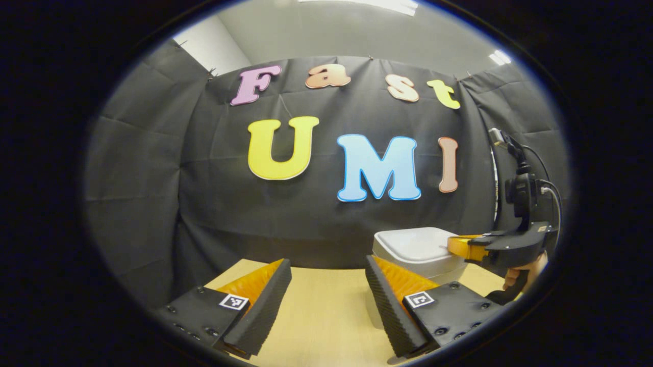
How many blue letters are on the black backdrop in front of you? There is one blue letter.
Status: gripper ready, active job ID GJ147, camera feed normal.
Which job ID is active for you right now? GJ147
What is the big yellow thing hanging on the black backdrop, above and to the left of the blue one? A letter U
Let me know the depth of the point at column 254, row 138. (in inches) 28.9 in
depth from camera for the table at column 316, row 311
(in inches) 15.3 in
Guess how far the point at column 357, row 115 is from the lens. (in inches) 28.1 in
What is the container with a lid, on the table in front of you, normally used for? Storing things
